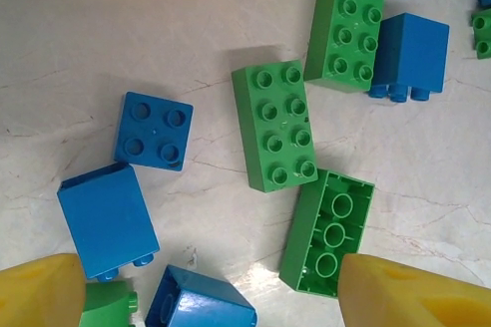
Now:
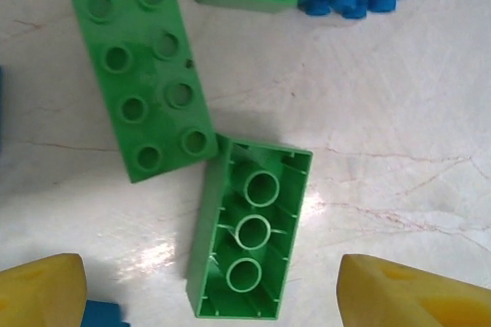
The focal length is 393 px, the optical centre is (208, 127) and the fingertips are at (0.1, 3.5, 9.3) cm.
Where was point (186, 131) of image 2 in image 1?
[303, 161]
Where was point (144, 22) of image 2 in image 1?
[286, 91]
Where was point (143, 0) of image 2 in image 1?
[288, 78]
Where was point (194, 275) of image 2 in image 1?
[289, 264]
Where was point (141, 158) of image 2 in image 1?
[275, 176]
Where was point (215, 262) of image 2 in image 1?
[310, 252]
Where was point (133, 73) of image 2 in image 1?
[277, 121]
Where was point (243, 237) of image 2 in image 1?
[328, 238]
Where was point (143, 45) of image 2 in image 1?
[283, 105]
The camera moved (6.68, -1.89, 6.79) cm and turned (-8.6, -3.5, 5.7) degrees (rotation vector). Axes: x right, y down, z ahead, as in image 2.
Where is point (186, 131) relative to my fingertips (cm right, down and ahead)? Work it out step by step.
Match in image 1: (303, 161)
Lens distortion: small
With the camera's turn undone = (303, 161) rotated by (8.6, 3.5, -5.7) degrees = (329, 91)
Disparity in x = 329 - 186 = 143 px
Pixels from centre = 329 - 208 = 121 px
Depth = (focal length * move right - pixels from centre * move ahead) / disparity = (393 * 6.68 - 121 * 6.79) / 143 = (2625.24 - 821.59) / 143 = 1803.65 / 143 = 12.6 cm
Right of the camera = (x - centre x) * depth / focal length = (186 - 208) * 12.6 / 393 = -0.7 cm
Down from the camera = (y - centre y) * depth / focal length = (131 - 127) * 12.6 / 393 = 0.1 cm
Offset = (right, down, depth) - fingertips = (-0.7, 0.1, 12.6) - (0.1, 3.5, 9.3) = (-0.8, -3.4, 3.3) cm
Between the fingers? no
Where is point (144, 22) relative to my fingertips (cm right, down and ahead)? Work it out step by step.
Match in image 1: (286, 91)
Lens distortion: small
With the camera's turn undone = (286, 91) rotated by (8.6, 3.5, -5.7) degrees = (307, 20)
Disparity in x = 307 - 144 = 163 px
Pixels from centre = 307 - 208 = 99 px
Depth = (focal length * move right - pixels from centre * move ahead) / disparity = (393 * 6.68 - 99 * 6.79) / 163 = (2625.24 - 672.21) / 163 = 1953.03 / 163 = 12.0 cm
Right of the camera = (x - centre x) * depth / focal length = (144 - 208) * 12.0 / 393 = -2.0 cm
Down from the camera = (y - centre y) * depth / focal length = (22 - 127) * 12.0 / 393 = -3.2 cm
Offset = (right, down, depth) - fingertips = (-2.0, -3.2, 12.0) - (0.1, 3.5, 9.3) = (-2.1, -6.7, 2.7) cm
Between the fingers? no
